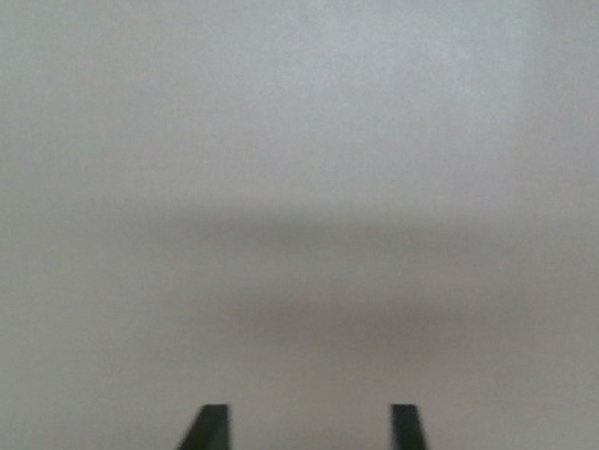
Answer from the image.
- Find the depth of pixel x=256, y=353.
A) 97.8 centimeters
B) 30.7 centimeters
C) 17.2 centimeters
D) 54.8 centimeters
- D
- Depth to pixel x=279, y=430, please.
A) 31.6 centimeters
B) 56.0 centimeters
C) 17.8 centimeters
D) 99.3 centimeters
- B
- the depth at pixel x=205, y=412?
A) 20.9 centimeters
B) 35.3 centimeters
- B
